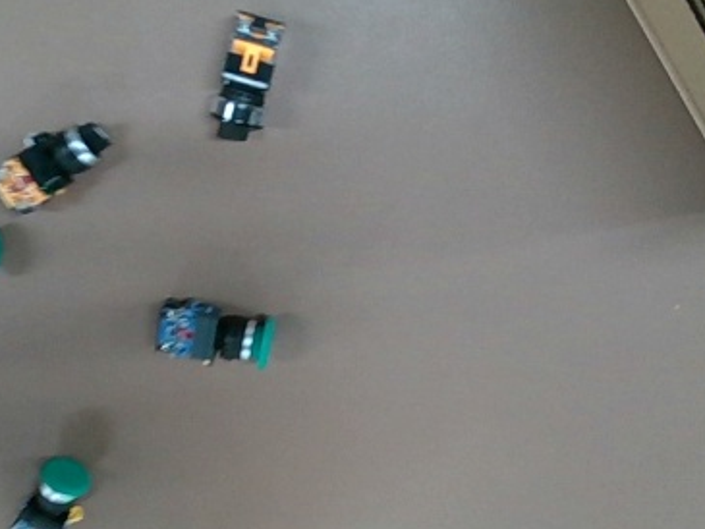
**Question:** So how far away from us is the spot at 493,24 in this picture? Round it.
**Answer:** The spot at 493,24 appears at a camera distance of 49 centimeters.

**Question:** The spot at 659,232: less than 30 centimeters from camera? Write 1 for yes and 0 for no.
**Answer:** 0

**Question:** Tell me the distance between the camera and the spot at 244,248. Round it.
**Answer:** From where the picture was taken, the spot at 244,248 is about 52 centimeters away.

